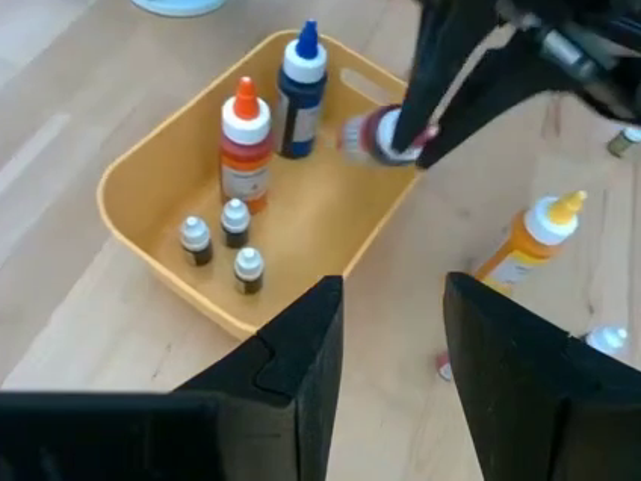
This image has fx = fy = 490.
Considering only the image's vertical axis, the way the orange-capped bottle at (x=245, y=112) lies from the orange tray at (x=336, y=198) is up.
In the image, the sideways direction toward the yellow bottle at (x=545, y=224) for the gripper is right.
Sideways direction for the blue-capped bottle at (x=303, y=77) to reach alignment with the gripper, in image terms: right.
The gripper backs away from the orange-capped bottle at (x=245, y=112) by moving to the right.
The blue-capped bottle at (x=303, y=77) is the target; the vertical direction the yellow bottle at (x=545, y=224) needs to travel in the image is up.
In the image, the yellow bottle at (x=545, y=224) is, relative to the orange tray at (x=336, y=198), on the right.
